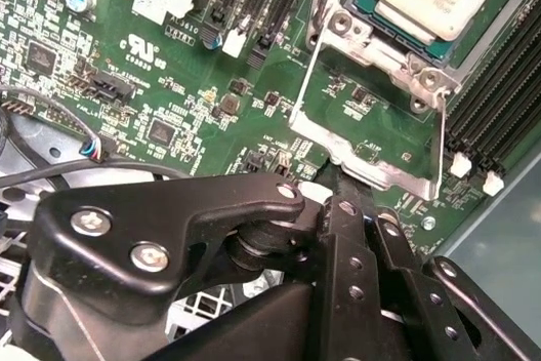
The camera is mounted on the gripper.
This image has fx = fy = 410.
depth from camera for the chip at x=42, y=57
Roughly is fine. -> 18 centimetres
